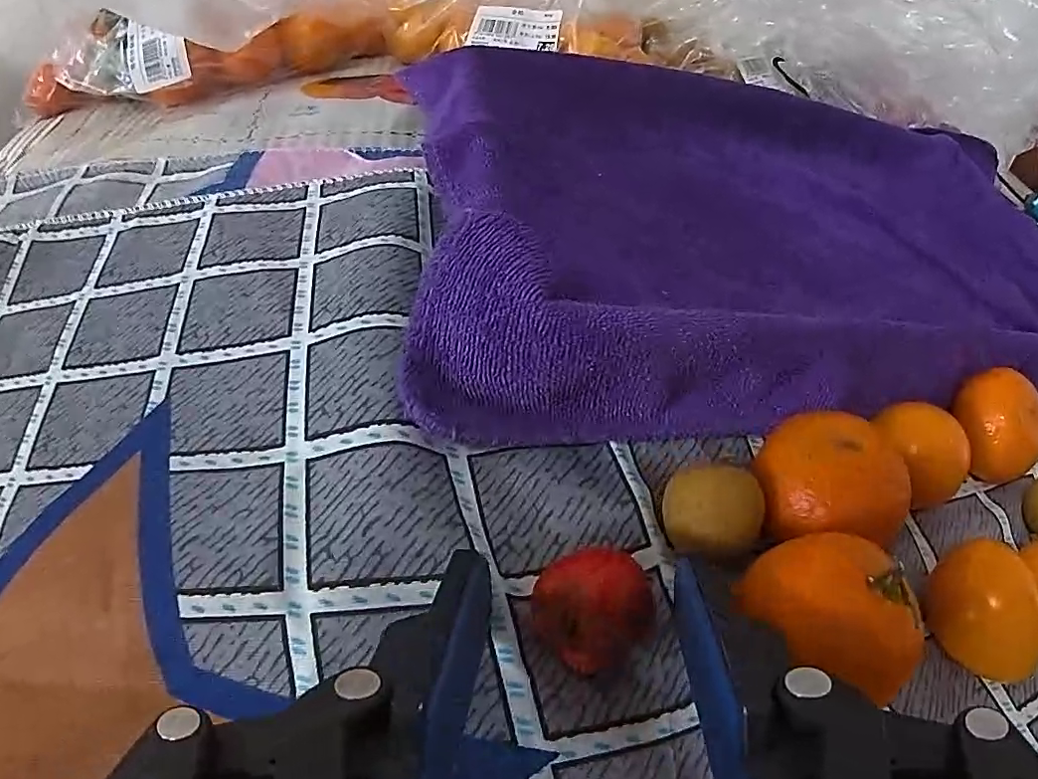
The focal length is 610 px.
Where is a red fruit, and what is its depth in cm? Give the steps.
Position in the image: (592, 603)
Edge pixels: (550, 646), (636, 563)
Apparent size = √((636 - 550)² + (646 - 563)²) = 120 px
True size ≈ 2.4 cm
Depth = focal length × true size / apparent size = 610 × 2.4 / 120 = 12.2 cm
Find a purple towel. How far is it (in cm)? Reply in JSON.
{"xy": [663, 253], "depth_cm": 21.7}
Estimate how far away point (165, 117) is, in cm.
23.5
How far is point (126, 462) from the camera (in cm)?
12.0
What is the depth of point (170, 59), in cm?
21.6
